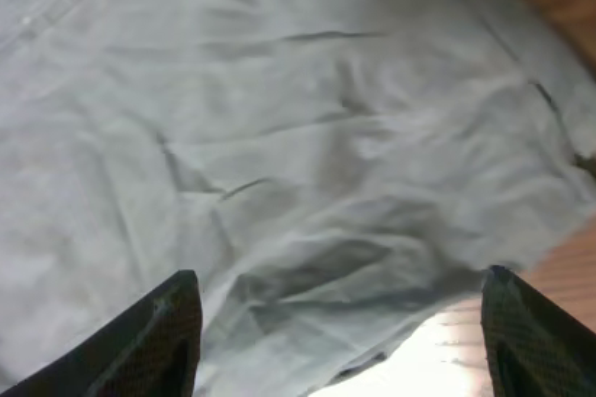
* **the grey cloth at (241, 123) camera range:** 10.2 in.
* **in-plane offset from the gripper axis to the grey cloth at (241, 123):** Left by 2.1 in, down by 1.2 in.
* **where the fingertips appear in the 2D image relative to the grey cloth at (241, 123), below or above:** Below.
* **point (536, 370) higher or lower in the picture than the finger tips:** Lower.
